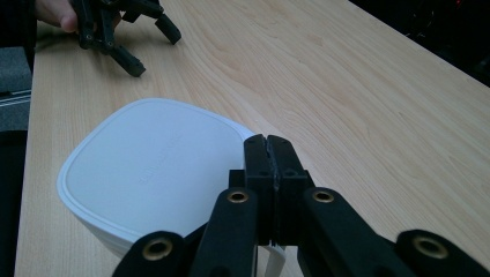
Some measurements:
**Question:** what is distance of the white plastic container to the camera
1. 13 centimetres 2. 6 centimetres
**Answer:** 1

